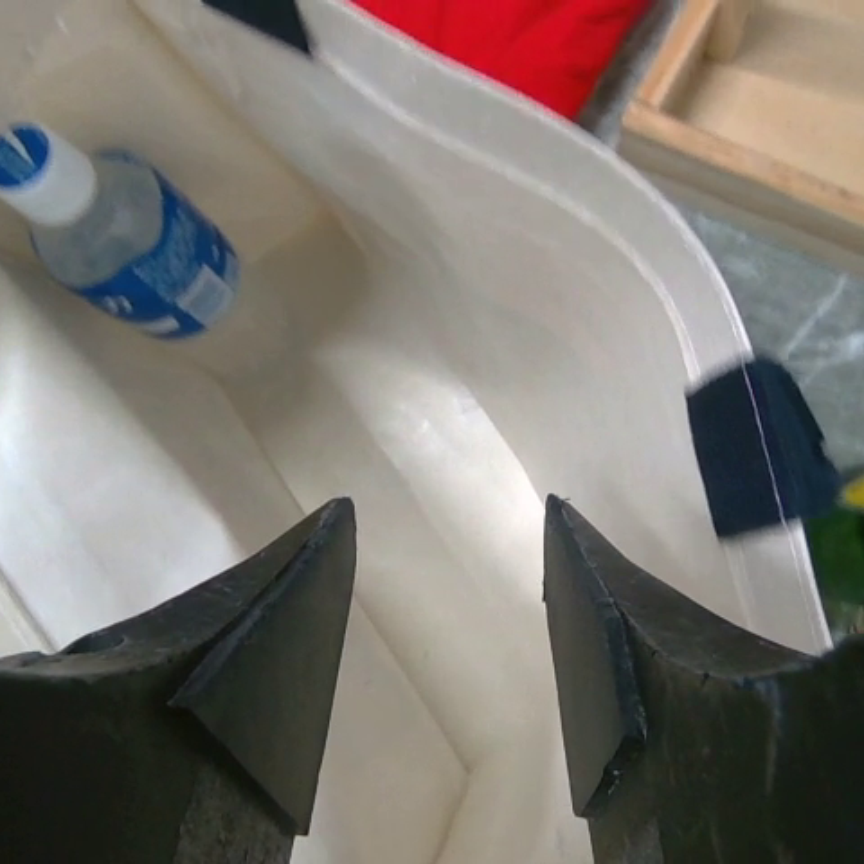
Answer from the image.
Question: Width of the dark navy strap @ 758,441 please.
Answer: around 0.028m

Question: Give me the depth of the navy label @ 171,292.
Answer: around 0.306m

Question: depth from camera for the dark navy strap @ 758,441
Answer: around 0.153m

